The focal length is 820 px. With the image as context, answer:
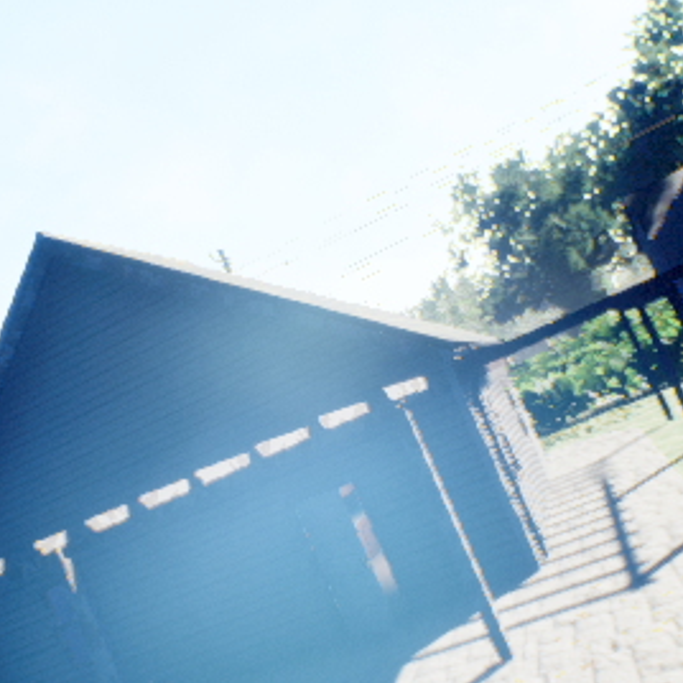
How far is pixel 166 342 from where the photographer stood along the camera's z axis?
13118mm

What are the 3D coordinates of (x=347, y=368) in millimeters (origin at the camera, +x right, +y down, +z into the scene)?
(60, 466, 12365)

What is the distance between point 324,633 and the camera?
40.8ft

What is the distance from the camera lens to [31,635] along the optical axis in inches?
543

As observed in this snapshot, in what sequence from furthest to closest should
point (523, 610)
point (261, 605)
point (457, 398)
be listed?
point (261, 605), point (457, 398), point (523, 610)

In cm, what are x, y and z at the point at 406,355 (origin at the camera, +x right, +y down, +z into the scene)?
(92, 27, 1214)

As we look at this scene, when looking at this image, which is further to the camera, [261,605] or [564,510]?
[564,510]

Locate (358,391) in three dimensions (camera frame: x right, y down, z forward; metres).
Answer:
(0.21, 0.81, 12.32)

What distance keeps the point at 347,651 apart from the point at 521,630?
10.4ft

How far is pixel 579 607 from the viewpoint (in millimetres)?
9336

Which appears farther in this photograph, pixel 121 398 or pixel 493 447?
pixel 121 398

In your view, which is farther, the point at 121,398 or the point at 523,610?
the point at 121,398

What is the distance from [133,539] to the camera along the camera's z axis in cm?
1328

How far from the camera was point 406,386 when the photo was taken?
9889mm

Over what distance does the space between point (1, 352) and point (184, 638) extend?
5658 millimetres

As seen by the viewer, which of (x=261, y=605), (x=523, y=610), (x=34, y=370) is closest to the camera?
(x=523, y=610)

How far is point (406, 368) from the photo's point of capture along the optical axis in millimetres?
12145

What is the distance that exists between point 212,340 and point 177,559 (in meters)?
3.67

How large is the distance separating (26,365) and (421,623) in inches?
309

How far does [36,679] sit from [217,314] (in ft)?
24.0

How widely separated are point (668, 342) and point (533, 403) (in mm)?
4931

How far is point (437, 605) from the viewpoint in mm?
12015

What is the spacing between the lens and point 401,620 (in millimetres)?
12023
